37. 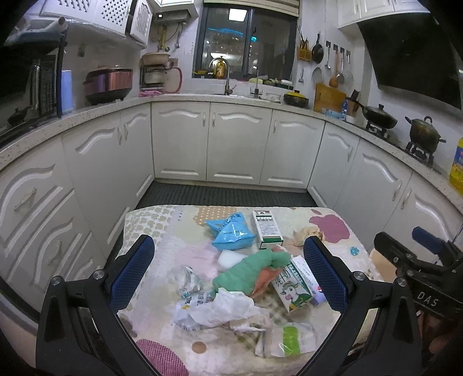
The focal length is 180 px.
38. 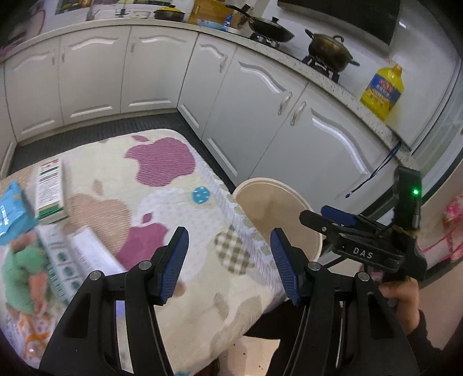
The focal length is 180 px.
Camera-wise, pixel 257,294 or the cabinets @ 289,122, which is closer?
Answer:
Pixel 257,294.
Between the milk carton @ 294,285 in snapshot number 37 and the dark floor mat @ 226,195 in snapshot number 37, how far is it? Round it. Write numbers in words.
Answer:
One hundred twenty-two centimetres.
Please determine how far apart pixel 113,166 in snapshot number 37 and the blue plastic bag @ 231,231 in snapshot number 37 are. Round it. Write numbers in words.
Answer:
Seventy-seven centimetres.
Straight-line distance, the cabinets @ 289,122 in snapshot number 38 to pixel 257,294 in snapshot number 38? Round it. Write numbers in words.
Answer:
Sixty centimetres.
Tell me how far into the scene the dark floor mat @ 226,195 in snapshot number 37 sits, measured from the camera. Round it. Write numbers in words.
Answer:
One hundred forty-four centimetres.
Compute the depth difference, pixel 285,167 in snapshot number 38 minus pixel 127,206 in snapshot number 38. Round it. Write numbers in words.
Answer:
Forty-six centimetres.
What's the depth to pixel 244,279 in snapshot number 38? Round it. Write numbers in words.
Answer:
Twenty-two centimetres.
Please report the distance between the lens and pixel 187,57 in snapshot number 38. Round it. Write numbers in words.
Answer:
Ninety-eight centimetres.
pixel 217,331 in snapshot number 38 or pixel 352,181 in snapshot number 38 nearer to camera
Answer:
Pixel 217,331 in snapshot number 38.
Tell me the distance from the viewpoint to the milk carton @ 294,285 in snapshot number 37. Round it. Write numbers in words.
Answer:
Twenty-four centimetres.
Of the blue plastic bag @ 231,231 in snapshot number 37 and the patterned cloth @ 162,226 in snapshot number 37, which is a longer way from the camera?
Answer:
The patterned cloth.
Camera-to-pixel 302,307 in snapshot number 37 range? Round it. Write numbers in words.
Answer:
Twenty-four centimetres.
